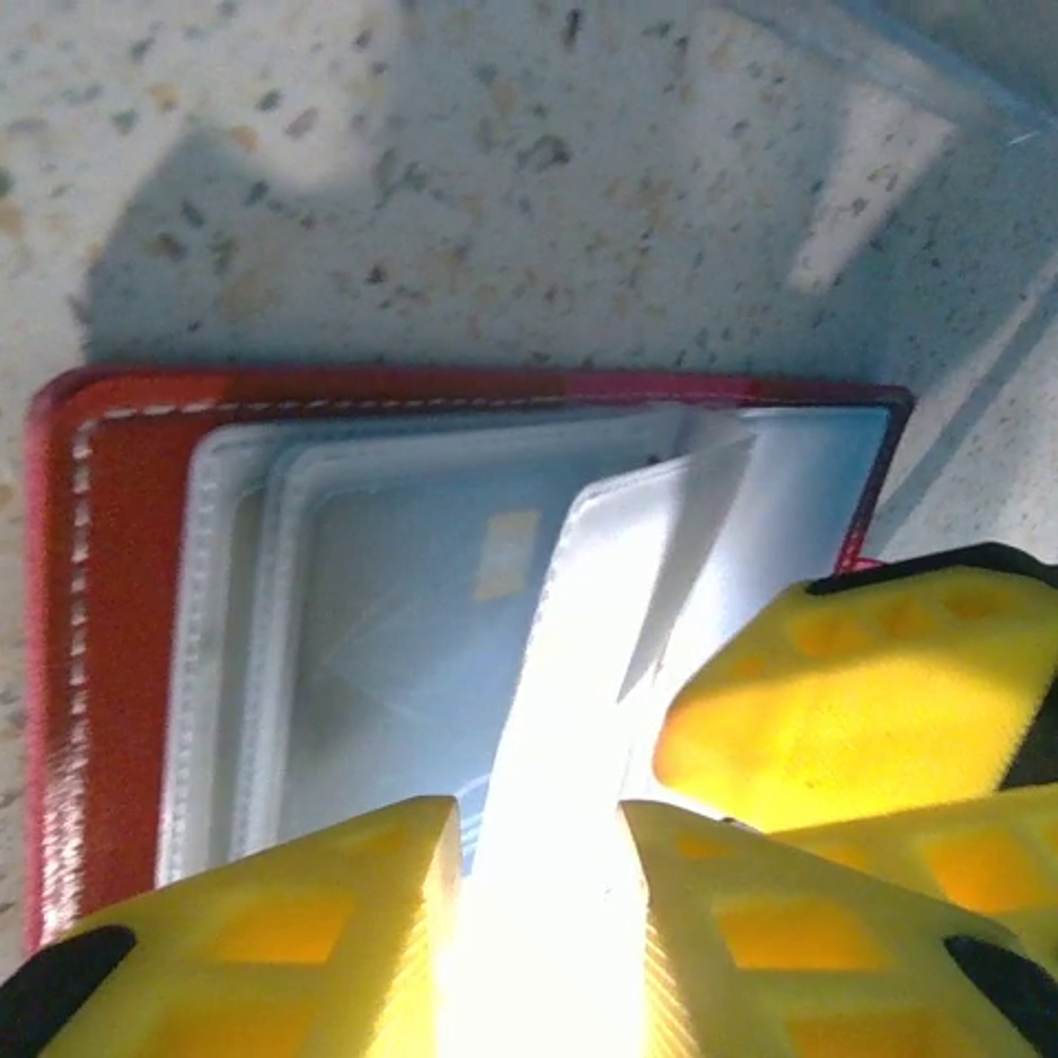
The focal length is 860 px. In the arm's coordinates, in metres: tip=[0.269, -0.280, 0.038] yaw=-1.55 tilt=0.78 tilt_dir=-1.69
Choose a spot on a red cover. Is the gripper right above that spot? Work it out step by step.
Red cover: pixel (115, 430)
Spot straight below the gripper: (406, 729)
Error right in the picture ≈ -0.023 m
Error up in the picture ≈ 0.049 m
Picture right, in the arm's axes = (cos(yaw), sin(yaw)) = (cos(-1.55), sin(-1.55)) = (0.021, -1.000)
Picture up, in the arm's axes = (-sin(yaw), cos(yaw)) = (1.000, 0.021)
Move = error right × picture right + error up × picture up = -0.023 × (0.021, -1.000) + 0.049 × (1.000, 0.021) = (0.049, 0.024) m
New position = tip + move = (0.269, -0.280) + (0.049, 0.024) = (0.318, -0.256) m
Distance to move = √(0.049² + 0.024²) = 0.055 m
Lined up (within 0.02 m)? 0.055 ≥ 0.02, so no
